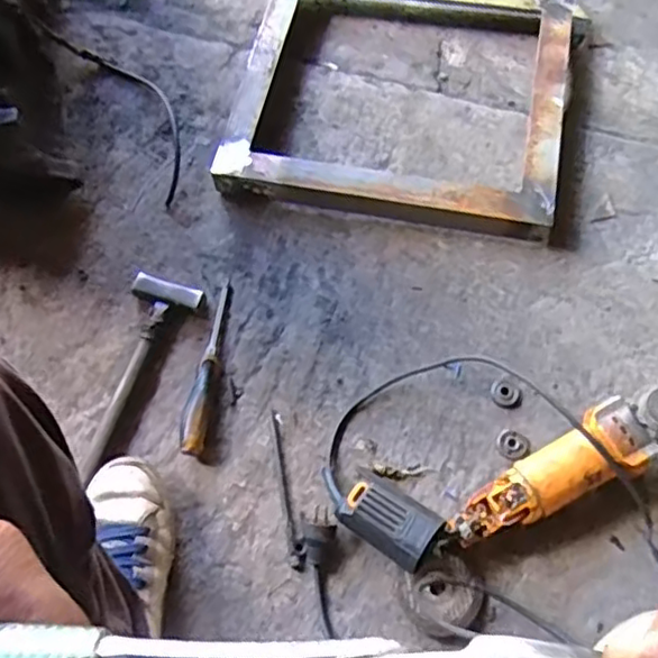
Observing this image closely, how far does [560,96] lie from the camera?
2.826ft

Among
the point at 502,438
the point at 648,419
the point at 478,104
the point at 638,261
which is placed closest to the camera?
the point at 648,419

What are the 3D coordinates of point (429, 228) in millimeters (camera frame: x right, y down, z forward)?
(119, -119, 833)

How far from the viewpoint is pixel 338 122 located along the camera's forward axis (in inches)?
35.44

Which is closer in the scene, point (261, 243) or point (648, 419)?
point (648, 419)

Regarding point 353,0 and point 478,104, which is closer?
point 478,104

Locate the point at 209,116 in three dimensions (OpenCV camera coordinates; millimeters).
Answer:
(-155, -275, 907)

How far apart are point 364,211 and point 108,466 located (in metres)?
0.406

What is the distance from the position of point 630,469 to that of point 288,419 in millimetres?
340

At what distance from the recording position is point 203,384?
29.59 inches

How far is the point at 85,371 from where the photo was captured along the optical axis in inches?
30.82

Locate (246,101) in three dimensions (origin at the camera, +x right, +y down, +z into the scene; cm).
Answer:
(-10.2, -28.1, 86.7)

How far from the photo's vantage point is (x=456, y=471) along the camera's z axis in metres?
0.725

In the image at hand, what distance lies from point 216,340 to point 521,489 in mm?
357

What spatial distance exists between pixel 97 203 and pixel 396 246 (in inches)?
14.60

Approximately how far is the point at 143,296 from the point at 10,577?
64.2 centimetres

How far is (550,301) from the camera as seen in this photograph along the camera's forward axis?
0.791 metres

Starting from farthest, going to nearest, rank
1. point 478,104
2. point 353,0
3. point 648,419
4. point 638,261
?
1. point 353,0
2. point 478,104
3. point 638,261
4. point 648,419

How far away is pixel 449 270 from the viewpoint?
808 mm

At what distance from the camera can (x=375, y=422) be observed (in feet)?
2.438

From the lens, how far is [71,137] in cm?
91.3

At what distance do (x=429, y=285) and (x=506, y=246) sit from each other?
106mm

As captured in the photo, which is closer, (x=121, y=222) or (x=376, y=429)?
(x=376, y=429)
